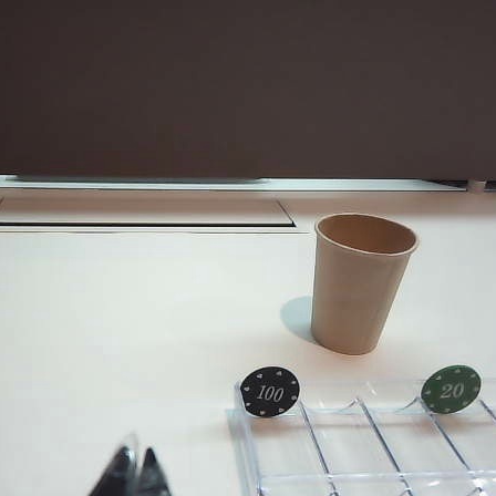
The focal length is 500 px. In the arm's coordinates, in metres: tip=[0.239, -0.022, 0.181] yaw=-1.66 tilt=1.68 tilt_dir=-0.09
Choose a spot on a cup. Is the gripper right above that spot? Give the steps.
Cup: at (352, 307)
Going straight down, the gripper lands: below the picture
Offset right in the picture ≈ 0.132 m
Offset up in the picture ≈ 0.256 m
Picture right, in the arm's axes = (cos(yaw), sin(yaw)) = (cos(-1.66), sin(-1.66)) = (-0.089, -0.996)
Picture up, in the arm's axes = (-sin(yaw), cos(yaw)) = (0.996, -0.089)
Move = offset right × picture right + offset up × picture up = 0.132 × (-0.089, -0.996) + 0.256 × (0.996, -0.089) = (0.243, -0.154) m
New position = tip + move = (0.239, -0.022) + (0.243, -0.154) = (0.482, -0.176) m
Distance to move = √(0.243² + (-0.154)²) = 0.288 m
Lined up (within 0.02 m)? 0.288 ≥ 0.02, so no
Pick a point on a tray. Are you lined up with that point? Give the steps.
Tray: at (359, 445)
Going straight down, the gripper lands: below the picture
Offset right in the picture ≈ 0.116 m
Offset up in the picture ≈ 0.171 m
Picture right, in the arm's axes = (cos(yaw), sin(yaw)) = (cos(-1.66), sin(-1.66)) = (-0.089, -0.996)
Picture up, in the arm's axes = (-sin(yaw), cos(yaw)) = (0.996, -0.089)
Move = offset right × picture right + offset up × picture up = 0.116 × (-0.089, -0.996) + 0.171 × (0.996, -0.089) = (0.160, -0.131) m
New position = tip + move = (0.239, -0.022) + (0.160, -0.131) = (0.399, -0.153) m
Distance to move = √(0.160² + (-0.131)²) = 0.207 m
Lined up (within 0.02 m)? 0.207 ≥ 0.02, so no
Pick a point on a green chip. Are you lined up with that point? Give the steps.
Green chip: at (451, 390)
Going straight down, the gripper lands: below the picture
Offset right in the picture ≈ 0.180 m
Offset up in the picture ≈ 0.198 m
Picture right, in the arm's axes = (cos(yaw), sin(yaw)) = (cos(-1.66), sin(-1.66)) = (-0.089, -0.996)
Picture up, in the arm's axes = (-sin(yaw), cos(yaw)) = (0.996, -0.089)
Move = offset right × picture right + offset up × picture up = 0.180 × (-0.089, -0.996) + 0.198 × (0.996, -0.089) = (0.181, -0.197) m
New position = tip + move = (0.239, -0.022) + (0.181, -0.197) = (0.420, -0.219) m
Distance to move = √(0.181² + (-0.197)²) = 0.268 m
Lined up (within 0.02 m)? 0.268 ≥ 0.02, so no
